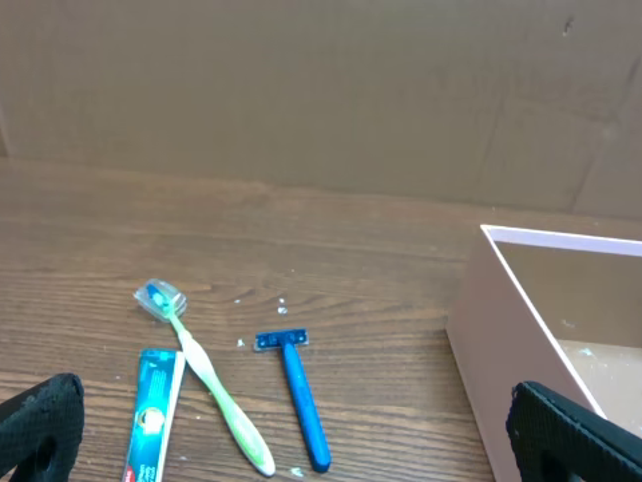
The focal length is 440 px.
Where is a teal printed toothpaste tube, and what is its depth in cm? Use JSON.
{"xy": [162, 362], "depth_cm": 30.3}
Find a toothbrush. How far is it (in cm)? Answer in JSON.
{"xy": [159, 299], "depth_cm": 34.8}
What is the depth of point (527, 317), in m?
0.24
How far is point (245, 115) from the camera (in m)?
0.57
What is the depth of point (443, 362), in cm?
33.9
